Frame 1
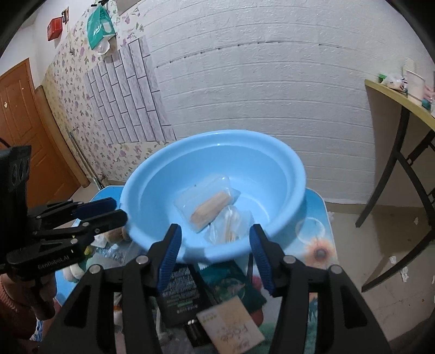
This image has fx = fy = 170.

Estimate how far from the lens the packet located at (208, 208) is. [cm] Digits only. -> 26.2
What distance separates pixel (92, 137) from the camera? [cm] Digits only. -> 106.3
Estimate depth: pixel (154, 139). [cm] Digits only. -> 87.8
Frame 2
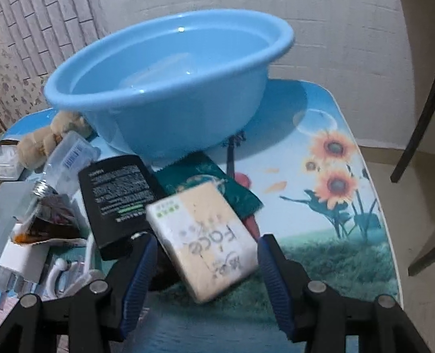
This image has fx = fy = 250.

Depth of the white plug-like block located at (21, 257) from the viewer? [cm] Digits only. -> 13.9
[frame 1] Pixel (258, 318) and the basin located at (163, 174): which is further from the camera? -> basin located at (163, 174)
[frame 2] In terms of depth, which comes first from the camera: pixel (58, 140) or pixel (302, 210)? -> pixel (302, 210)
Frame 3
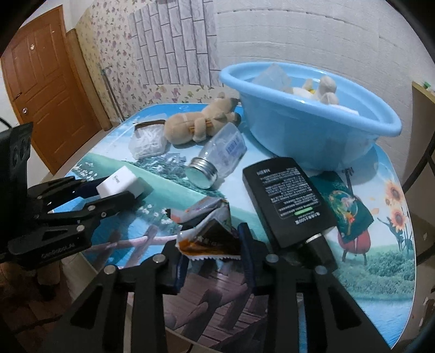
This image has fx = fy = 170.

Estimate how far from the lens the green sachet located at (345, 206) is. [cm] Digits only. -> 12.6
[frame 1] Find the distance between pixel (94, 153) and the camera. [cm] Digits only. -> 120.4
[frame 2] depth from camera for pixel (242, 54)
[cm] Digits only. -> 27.5
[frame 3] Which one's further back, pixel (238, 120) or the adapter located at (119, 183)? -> pixel (238, 120)
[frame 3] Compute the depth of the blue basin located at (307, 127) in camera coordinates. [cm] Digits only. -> 12.2
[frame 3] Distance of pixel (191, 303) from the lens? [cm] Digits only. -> 10.0
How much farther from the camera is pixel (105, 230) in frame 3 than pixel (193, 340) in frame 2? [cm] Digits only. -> 2.7
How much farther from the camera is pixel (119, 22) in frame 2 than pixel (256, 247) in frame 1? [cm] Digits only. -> 55.0
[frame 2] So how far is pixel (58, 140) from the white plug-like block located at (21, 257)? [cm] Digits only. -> 14.6
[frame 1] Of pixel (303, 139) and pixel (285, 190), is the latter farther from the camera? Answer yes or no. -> no
